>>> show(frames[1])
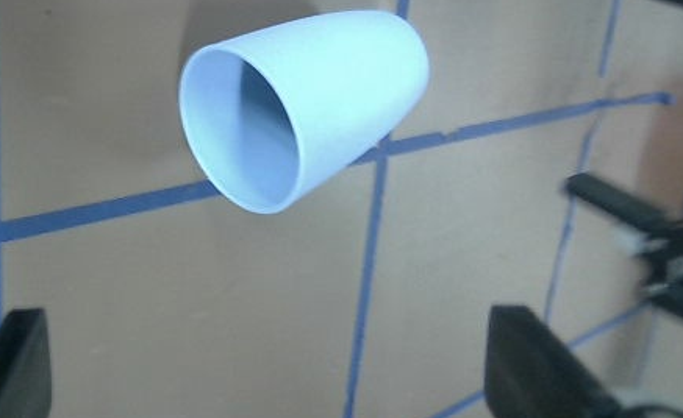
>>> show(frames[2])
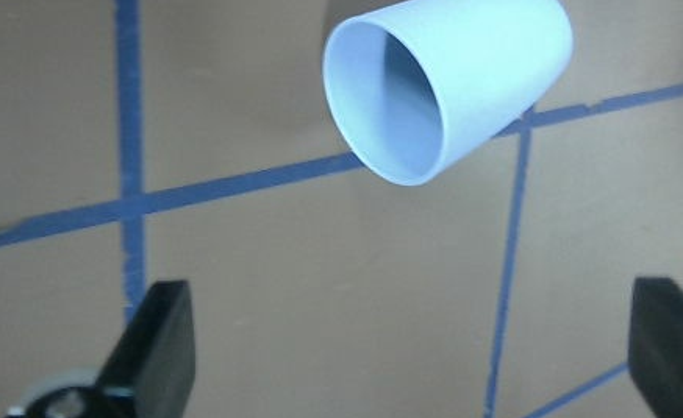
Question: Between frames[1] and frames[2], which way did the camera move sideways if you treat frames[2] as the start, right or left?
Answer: right

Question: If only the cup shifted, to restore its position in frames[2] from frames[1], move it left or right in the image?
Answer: right

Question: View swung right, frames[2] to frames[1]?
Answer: yes

